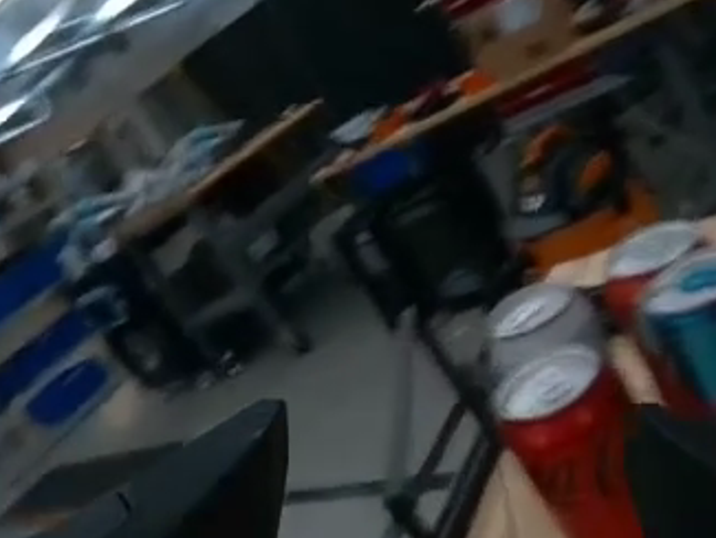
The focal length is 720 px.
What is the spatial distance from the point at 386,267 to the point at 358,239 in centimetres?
19.8

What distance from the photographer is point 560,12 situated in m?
2.57

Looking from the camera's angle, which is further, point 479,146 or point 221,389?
point 221,389

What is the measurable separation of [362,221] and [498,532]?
112.20 inches

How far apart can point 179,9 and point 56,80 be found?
104.5 centimetres

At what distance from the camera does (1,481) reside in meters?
4.64

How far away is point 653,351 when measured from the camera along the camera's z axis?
0.40 metres

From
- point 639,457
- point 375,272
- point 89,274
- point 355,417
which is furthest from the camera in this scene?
point 89,274

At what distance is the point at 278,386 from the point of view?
3.62 m

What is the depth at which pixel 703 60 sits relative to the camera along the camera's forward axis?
3.07 metres

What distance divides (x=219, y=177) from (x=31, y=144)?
2370 mm

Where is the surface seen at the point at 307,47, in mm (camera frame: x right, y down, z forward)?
(-295, -1317, 4370)

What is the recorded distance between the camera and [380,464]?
2.46 meters

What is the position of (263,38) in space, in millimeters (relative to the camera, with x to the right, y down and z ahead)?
(-566, -1390, 4452)

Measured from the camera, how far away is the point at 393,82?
4292 mm

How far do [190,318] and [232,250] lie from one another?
1.719 feet

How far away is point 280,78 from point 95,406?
8.665 ft

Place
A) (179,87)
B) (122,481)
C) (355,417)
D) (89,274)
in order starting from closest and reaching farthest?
(355,417)
(122,481)
(89,274)
(179,87)

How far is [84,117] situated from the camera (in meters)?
5.40

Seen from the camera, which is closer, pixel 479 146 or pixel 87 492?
pixel 479 146

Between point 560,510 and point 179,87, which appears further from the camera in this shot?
point 179,87

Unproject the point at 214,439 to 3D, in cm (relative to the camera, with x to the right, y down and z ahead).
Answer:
(-1.8, 2.1, 8.8)

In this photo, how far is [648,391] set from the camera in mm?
442
